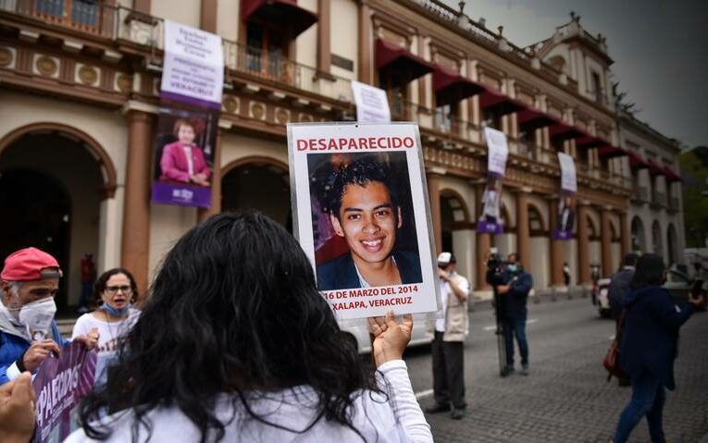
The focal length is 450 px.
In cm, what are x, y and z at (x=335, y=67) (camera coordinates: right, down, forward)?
(-63, -524, 1525)

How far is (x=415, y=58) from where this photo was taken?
633 inches

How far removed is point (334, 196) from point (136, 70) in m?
10.7

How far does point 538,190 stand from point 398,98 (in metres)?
10.1

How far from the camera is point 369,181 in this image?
200cm

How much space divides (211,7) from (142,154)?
15.2 ft

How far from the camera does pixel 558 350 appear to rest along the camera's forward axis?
9180 millimetres

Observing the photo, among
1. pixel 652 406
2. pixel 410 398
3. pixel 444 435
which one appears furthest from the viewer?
pixel 444 435

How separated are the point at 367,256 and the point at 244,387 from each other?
1.01 meters

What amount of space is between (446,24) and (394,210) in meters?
19.8

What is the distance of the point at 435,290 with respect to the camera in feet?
6.43

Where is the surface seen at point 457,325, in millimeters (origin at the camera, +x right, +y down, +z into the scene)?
(1270, 1270, 5477)

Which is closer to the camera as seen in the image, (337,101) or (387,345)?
(387,345)

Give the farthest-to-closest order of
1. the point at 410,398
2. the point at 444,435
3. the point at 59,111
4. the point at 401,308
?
the point at 59,111, the point at 444,435, the point at 401,308, the point at 410,398

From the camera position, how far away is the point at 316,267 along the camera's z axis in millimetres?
1906

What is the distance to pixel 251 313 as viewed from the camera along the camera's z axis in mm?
1068

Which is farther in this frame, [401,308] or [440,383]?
[440,383]

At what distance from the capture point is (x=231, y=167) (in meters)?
12.6

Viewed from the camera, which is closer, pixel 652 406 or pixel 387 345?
pixel 387 345

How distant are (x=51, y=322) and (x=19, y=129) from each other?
8.99 m

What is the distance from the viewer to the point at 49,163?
42.8 ft

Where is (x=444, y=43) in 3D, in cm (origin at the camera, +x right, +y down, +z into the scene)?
(397, -782, 1956)

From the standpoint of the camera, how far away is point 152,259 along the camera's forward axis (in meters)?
11.0
